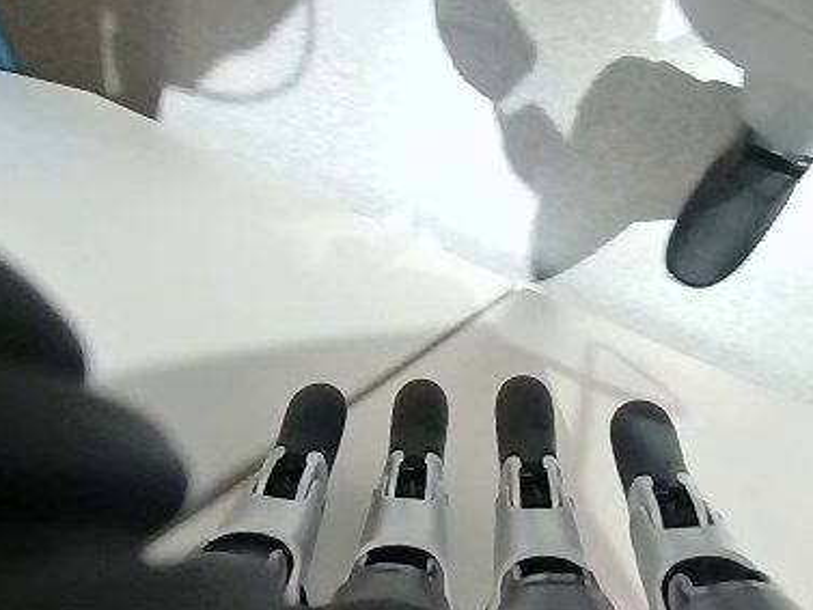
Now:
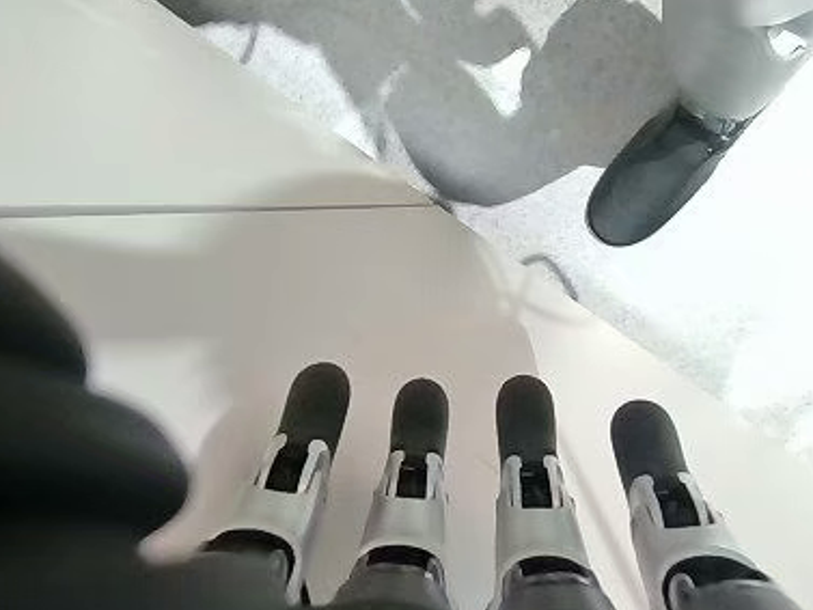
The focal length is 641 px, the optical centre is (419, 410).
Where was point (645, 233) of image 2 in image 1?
[730, 270]
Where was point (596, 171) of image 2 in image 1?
[667, 222]
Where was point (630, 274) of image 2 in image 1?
[723, 313]
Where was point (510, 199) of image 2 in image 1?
[579, 260]
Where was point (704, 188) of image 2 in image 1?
[782, 215]
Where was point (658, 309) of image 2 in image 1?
[758, 342]
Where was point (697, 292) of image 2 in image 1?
[796, 317]
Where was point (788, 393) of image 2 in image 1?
out of view
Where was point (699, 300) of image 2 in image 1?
[801, 326]
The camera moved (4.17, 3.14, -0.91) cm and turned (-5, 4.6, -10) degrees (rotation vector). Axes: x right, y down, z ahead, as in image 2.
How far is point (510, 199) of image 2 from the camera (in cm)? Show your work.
In image 1: (579, 260)
Lens distortion: small
Without the rotation = (579, 260) rotated by (5, -4.6, 10) degrees = (557, 229)
Parallax in x = 557 - 510 = 47 px
Pixels from centre = 557 - 419 = 138 px
Depth = (focal length * move right - pixels from centre * move ahead) / parallax = (641 * 4.17 - 138 * (-0.91)) / 47 = (2672.97 - (-125.58)) / 47 = 2798.55 / 47 = 59.5 cm
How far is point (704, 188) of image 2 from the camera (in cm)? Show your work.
In image 1: (782, 215)
Lens distortion: small
Without the rotation = (782, 215) rotated by (5, -4.6, 10) degrees = (757, 224)
Parallax in x = 757 - 704 = 53 px
Pixels from centre = 757 - 419 = 338 px
Depth = (focal length * move right - pixels from centre * move ahead) / parallax = (641 * 4.17 - 338 * (-0.91)) / 53 = (2672.97 - (-307.58)) / 53 = 2980.55 / 53 = 56.2 cm
